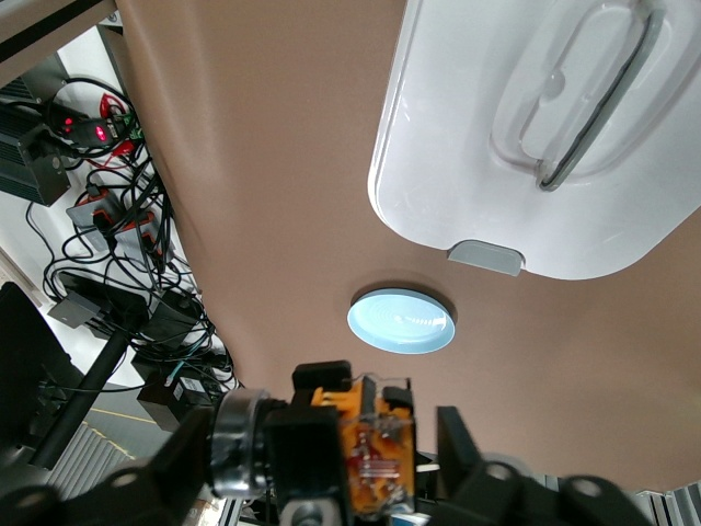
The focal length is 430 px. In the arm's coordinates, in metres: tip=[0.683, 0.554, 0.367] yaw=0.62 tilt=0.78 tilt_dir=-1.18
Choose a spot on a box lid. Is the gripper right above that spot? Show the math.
Box lid: at (471, 144)
Going straight down, the gripper lands at: (397, 125)
Offset right in the image ≈ 0.053 m
Offset up in the image ≈ -0.008 m
Image right, in the arm's axes = (cos(yaw), sin(yaw)) = (cos(0.62), sin(0.62)) = (0.814, 0.581)
Image up, in the arm's axes = (-sin(yaw), cos(yaw)) = (-0.581, 0.814)
Move = offset right × image right + offset up × image up = 0.053 × (0.814, 0.581) + (-0.008) × (-0.581, 0.814) = (0.048, 0.024) m
New position = tip + move = (0.683, 0.554) + (0.048, 0.024) = (0.731, 0.578) m
Length of the move = √(0.048² + 0.024²) = 0.054 m
Lined up (within 0.02 m)? 0.054 ≥ 0.02, so no
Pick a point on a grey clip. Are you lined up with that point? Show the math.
Grey clip: at (484, 256)
Going straight down, the gripper lands at: (397, 125)
Offset right in the image ≈ 0.086 m
Offset up in the image ≈ -0.117 m
Image right, in the arm's axes = (cos(yaw), sin(yaw)) = (cos(0.62), sin(0.62)) = (0.814, 0.581)
Image up, in the arm's axes = (-sin(yaw), cos(yaw)) = (-0.581, 0.814)
Move = offset right × image right + offset up × image up = 0.086 × (0.814, 0.581) + (-0.117) × (-0.581, 0.814) = (0.138, -0.045) m
New position = tip + move = (0.683, 0.554) + (0.138, -0.045) = (0.821, 0.509) m
Length of the move = √(0.138² + (-0.045)²) = 0.145 m
Lined up (within 0.02 m)? 0.145 ≥ 0.02, so no
